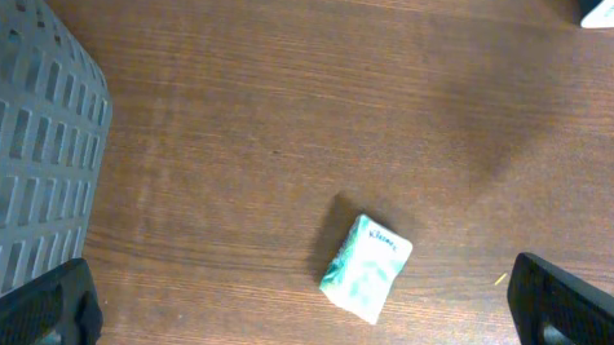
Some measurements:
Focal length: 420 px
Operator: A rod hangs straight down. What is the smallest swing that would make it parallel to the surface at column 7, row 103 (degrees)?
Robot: 6
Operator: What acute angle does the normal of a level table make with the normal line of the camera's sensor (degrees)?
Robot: 5
